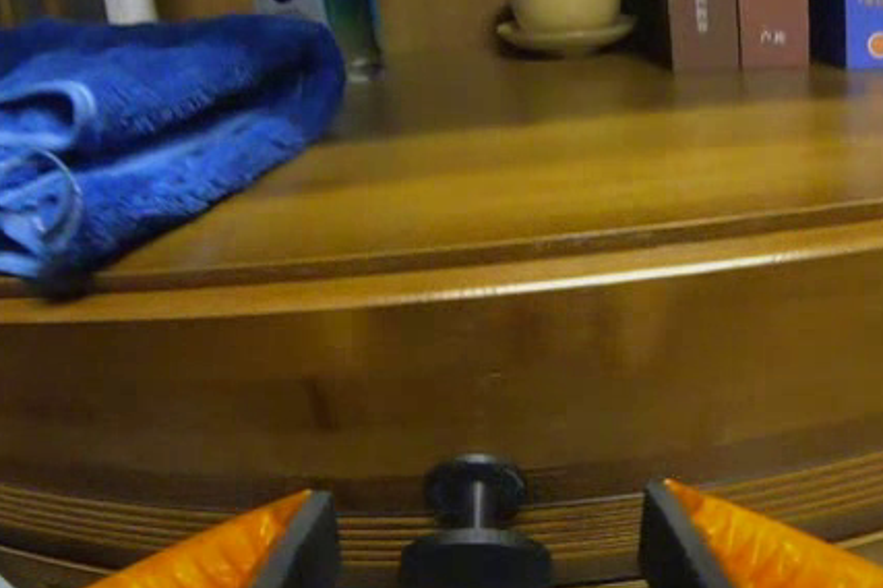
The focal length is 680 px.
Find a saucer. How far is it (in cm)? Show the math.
Location: (565, 40)
Opposite edges: (501, 37), (625, 34)
Apparent size = √((625 − 501)² + (37 − 34)²) = 124 px
Actual size ≈ 7.4 cm
Depth = focal length × actual size ÷ apparent size = 680 × 7.4 ÷ 124 = 40.6 cm
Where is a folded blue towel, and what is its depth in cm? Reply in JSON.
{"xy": [85, 141], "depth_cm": 17.6}
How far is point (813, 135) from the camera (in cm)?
20.5
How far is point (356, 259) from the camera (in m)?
0.157
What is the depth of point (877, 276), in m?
0.140
